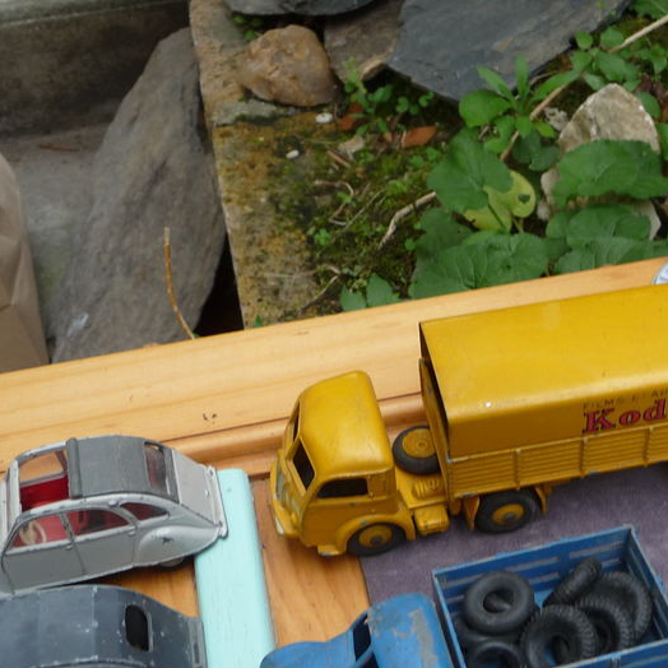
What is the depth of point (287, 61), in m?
0.78
